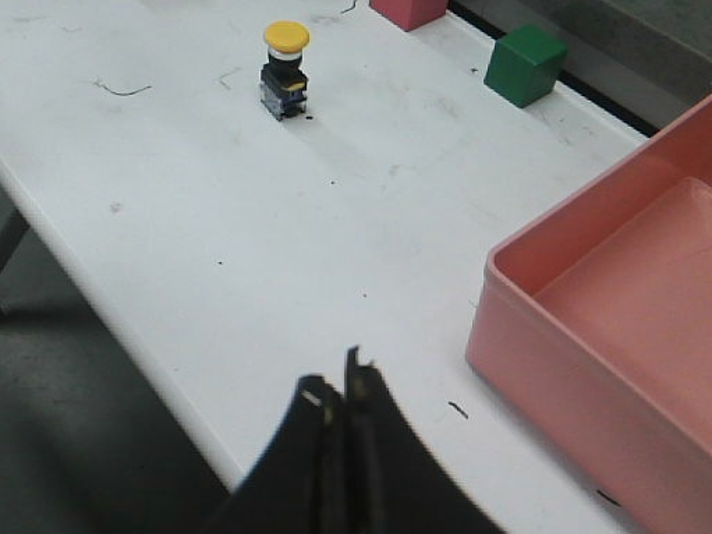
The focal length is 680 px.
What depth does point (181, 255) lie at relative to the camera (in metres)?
0.496

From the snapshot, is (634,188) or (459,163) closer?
(634,188)

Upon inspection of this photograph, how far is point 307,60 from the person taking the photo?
2.166 feet

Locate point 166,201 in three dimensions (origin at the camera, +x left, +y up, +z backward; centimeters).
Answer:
(14.7, 5.1, -52.5)

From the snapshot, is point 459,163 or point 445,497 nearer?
point 445,497

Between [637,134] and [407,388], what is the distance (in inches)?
13.96

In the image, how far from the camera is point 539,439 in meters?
0.446

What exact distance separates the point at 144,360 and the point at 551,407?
0.256 m

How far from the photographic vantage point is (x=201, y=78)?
62.1cm

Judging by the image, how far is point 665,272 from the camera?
1.759 ft

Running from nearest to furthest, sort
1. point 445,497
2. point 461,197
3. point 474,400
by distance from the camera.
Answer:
point 445,497
point 474,400
point 461,197

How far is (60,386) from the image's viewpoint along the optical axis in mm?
1200

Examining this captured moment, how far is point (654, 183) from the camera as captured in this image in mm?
545

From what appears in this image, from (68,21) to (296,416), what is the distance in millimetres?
664

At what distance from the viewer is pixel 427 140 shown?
2.002 ft

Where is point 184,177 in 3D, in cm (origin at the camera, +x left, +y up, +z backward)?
(13.7, 7.1, -54.3)

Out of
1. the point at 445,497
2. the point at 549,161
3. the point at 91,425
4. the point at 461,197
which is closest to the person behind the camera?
the point at 445,497

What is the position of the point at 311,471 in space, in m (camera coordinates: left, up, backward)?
(0.005, -0.024, -0.083)

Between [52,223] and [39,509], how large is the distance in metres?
0.753

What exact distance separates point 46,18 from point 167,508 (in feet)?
2.523

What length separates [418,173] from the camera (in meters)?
0.583

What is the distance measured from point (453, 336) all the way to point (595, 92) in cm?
32.2

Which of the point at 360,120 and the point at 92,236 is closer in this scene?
the point at 92,236
